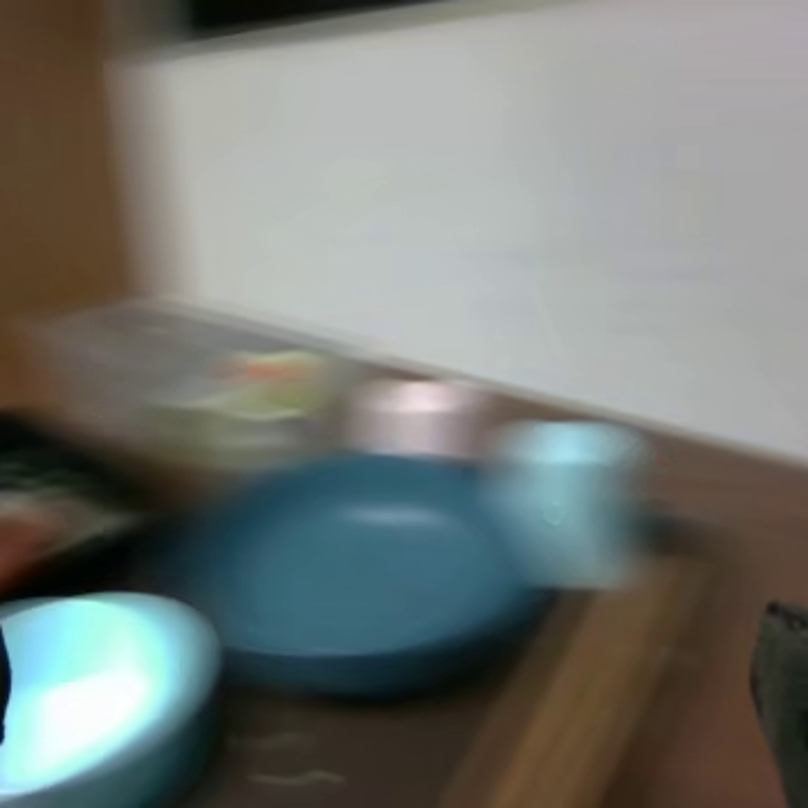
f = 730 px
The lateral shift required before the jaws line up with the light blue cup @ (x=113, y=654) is 0.135 m left.
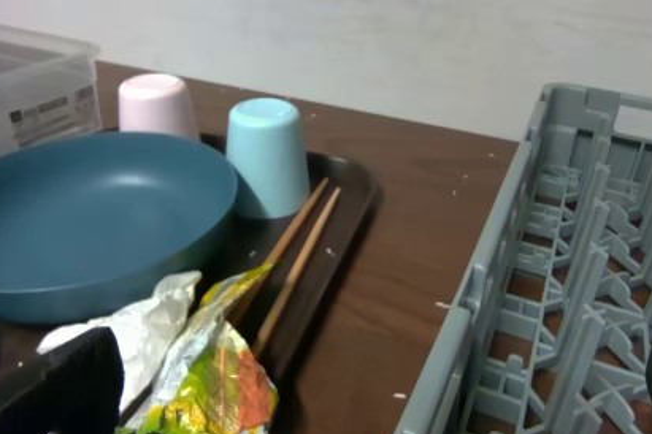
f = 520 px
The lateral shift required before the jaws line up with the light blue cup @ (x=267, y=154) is 0.097 m left.
